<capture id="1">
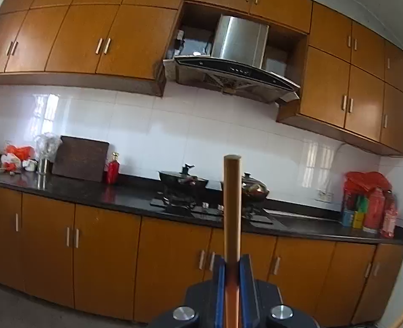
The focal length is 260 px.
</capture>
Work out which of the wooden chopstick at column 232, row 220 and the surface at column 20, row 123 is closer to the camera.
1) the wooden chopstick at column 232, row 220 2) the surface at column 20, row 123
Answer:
1
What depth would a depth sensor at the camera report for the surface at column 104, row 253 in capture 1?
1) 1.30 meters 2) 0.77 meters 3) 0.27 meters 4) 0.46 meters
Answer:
1
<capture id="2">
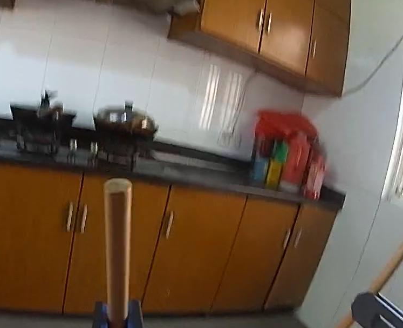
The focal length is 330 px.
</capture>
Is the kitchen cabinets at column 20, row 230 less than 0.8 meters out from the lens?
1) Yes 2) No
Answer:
2
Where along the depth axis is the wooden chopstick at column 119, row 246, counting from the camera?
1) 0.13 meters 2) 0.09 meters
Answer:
2
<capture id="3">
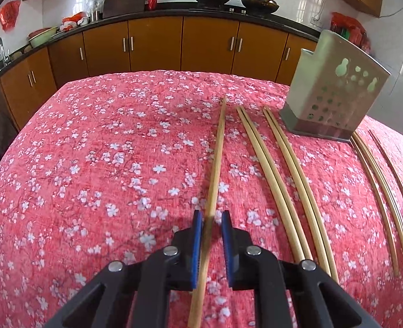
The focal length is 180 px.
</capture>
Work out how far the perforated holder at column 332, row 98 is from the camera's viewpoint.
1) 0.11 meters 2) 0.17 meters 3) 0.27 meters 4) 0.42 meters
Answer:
2
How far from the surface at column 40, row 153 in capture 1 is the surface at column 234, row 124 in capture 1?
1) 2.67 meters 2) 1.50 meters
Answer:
2
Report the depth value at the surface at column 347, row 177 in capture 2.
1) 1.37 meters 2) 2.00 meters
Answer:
2
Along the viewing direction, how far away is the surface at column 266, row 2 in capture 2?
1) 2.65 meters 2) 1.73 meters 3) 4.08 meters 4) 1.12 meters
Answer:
2
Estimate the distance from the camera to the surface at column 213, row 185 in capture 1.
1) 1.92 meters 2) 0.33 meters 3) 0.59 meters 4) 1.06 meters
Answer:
1
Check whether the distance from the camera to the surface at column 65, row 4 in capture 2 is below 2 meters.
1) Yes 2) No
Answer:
1
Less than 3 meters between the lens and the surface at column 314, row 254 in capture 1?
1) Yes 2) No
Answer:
1
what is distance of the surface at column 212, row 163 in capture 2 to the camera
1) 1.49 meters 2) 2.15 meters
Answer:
2
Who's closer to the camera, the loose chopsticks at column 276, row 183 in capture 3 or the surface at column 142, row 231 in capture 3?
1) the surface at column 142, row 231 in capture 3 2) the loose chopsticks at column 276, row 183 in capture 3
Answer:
1
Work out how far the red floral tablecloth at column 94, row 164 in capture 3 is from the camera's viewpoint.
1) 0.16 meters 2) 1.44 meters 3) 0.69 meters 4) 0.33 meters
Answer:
1
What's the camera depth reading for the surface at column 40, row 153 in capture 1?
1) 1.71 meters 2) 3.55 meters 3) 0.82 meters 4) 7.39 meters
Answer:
1
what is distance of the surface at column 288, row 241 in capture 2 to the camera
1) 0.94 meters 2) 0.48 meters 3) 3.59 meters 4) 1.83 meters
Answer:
4
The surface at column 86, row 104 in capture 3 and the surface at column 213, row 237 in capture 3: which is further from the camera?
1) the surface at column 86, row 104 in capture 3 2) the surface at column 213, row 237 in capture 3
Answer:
1
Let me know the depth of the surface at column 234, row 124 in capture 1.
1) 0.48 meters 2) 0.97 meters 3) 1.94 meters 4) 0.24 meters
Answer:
3
